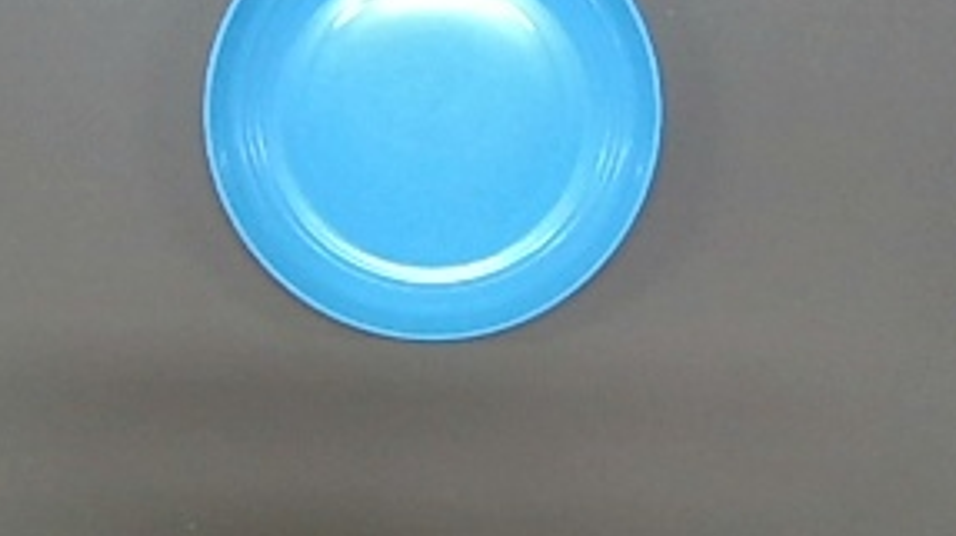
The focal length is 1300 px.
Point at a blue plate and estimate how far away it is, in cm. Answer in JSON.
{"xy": [431, 81], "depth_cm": 57.4}
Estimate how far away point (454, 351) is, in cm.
59.5
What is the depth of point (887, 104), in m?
0.588
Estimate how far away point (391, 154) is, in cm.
57.7
